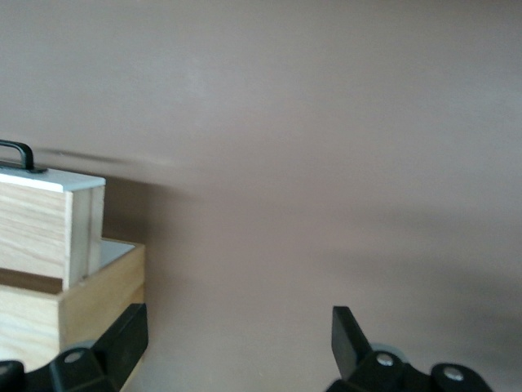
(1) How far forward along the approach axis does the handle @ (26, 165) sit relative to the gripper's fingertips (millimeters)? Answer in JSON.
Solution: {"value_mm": 265}
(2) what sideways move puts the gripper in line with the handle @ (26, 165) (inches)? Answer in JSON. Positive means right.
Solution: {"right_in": -11.9}
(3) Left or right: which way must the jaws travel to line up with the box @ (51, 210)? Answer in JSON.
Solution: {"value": "left"}
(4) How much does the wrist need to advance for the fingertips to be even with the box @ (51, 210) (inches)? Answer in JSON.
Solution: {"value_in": 11.7}
